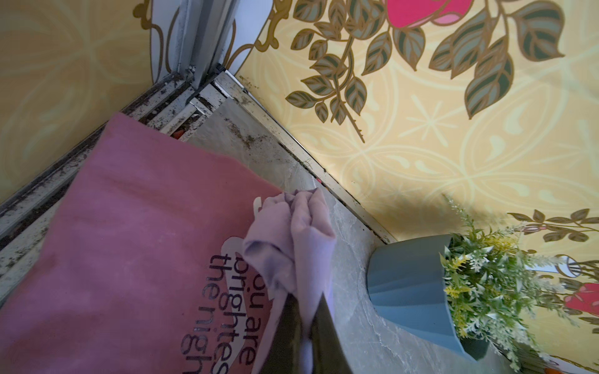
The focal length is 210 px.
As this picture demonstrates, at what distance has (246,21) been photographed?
231mm

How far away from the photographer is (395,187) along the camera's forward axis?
0.33 meters

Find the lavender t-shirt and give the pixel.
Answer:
[291, 233]

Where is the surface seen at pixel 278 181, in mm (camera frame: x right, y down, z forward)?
(-31, 1, 283)

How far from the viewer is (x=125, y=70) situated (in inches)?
7.56

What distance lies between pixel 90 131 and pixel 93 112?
0.03m

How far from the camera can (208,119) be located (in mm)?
244

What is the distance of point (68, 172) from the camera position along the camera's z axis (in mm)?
198

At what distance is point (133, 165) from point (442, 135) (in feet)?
0.99

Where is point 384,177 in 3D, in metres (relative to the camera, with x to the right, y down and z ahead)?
(0.127, -0.005, 0.320)

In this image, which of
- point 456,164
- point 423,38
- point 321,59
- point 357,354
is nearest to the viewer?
point 423,38

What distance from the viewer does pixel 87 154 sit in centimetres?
20.8

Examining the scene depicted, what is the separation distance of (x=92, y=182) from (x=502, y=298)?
39.2 centimetres

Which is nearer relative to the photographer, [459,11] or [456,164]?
[459,11]

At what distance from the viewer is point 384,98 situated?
0.758ft

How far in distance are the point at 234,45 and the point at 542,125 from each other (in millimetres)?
330

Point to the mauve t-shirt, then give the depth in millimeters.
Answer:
(130,242), 157 millimeters

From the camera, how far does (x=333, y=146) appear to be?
12.46 inches

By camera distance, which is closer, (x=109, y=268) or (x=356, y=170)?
(x=109, y=268)
